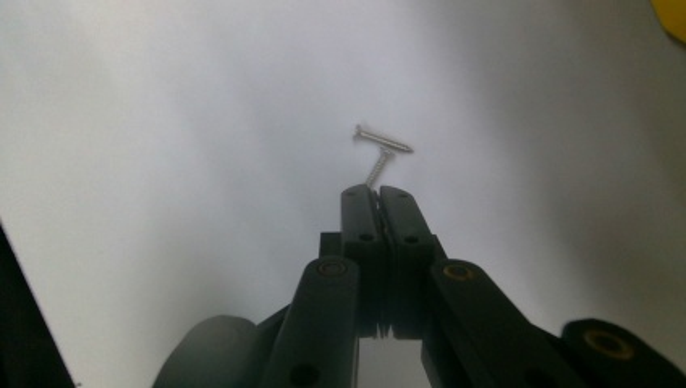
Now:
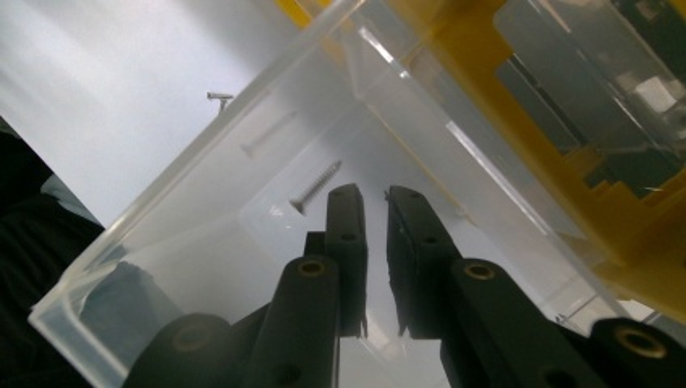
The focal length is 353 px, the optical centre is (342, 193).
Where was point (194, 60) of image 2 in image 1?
[345, 40]
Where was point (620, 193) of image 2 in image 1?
out of view
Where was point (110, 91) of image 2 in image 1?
[142, 63]
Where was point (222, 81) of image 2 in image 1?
[395, 105]
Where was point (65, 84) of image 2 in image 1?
[54, 26]
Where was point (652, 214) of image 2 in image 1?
out of view
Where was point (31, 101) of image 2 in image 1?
out of view
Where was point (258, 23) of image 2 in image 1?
out of view
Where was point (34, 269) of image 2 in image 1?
out of view
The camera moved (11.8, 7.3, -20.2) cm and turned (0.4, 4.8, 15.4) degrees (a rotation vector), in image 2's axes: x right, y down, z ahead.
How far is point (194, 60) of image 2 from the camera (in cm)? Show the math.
Match in image 1: (345, 40)
Lens distortion: small
Without the rotation = (345, 40) rotated by (-0.4, -4.8, -15.4) degrees = (275, 50)
Disparity in x = 275 - 194 = 81 px
Pixels from centre = 275 - 342 = -67 px
Depth = (focal length * move right - pixels from centre * move ahead) / disparity = (353 * 11.8 - (-67) * (-20.2)) / 81 = (4165.4 - 1353.4) / 81 = 2812 / 81 = 34.7 cm
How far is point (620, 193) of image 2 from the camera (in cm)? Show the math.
Match in image 1: out of view, so can't triangulate
Estimated depth: about 12.9 cm
